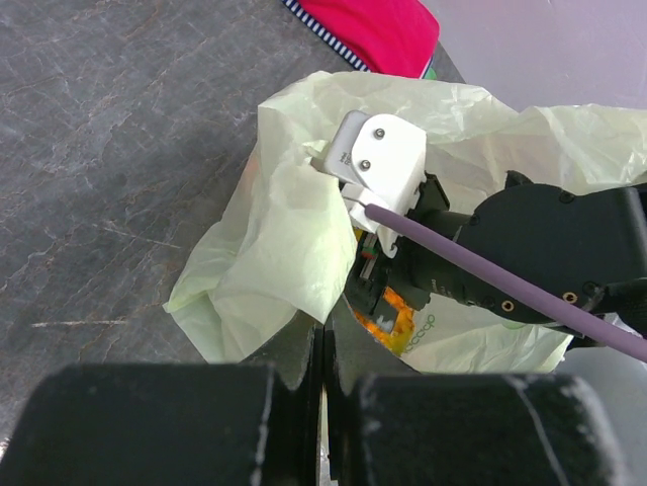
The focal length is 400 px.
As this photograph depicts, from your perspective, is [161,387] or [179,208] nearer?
[161,387]

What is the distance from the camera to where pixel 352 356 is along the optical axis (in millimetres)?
84

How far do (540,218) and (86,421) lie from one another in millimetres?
162

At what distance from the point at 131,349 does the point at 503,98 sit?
29.77 inches

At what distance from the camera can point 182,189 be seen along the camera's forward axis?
15.77 inches

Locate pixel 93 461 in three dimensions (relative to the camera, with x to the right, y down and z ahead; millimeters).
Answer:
(-18, 16, 29)

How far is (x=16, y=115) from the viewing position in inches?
13.30

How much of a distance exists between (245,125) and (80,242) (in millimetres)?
217

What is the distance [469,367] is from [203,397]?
350 mm

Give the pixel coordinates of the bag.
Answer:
[283,243]

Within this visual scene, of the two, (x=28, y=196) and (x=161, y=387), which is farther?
(x=28, y=196)

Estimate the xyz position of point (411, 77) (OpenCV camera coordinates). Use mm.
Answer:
(125, -252, 595)

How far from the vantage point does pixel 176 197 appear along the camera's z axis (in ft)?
1.294

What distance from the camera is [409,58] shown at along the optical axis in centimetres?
60.1

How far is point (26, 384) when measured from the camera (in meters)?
0.298

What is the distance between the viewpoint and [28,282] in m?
0.314

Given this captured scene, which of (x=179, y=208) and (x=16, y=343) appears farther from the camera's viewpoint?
(x=179, y=208)

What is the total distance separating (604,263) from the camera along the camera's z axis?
0.138 meters
